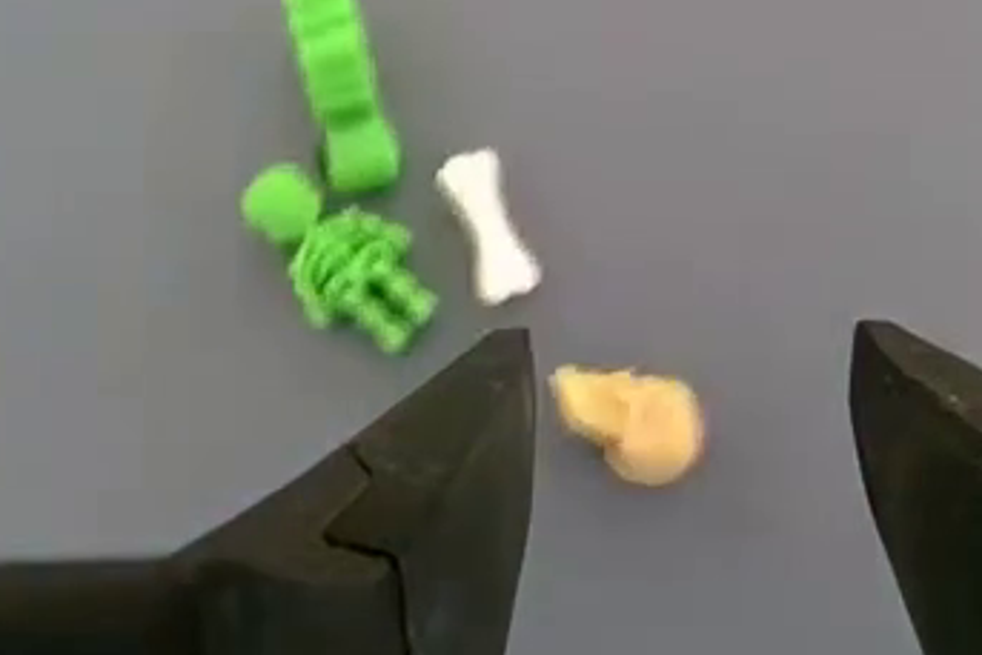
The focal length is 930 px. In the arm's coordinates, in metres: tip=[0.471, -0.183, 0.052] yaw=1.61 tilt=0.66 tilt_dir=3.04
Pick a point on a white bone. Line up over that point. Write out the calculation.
White bone: at (508, 273)
Going straight down, the gripper lands at: (641, 414)
Offset right in the picture ≈ -0.021 m
Offset up in the picture ≈ 0.022 m
Picture right, in the arm's axes = (cos(yaw), sin(yaw)) = (cos(1.61), sin(1.61)) = (-0.039, 0.999)
Picture up, in the arm's axes = (-sin(yaw), cos(yaw)) = (-0.999, -0.039)
Move = offset right * picture right + offset up * picture up = -0.021 * (-0.039, 0.999) + 0.022 * (-0.999, -0.039) = (-0.021, -0.022) m
New position = tip + move = (0.471, -0.183) + (-0.021, -0.022) = (0.450, -0.205) m
Distance to move = sqrt((-0.021)^2 + (-0.022)^2) = 0.030 m
Already lined up (within 0.02 m)? 0.030 >= 0.02, so no
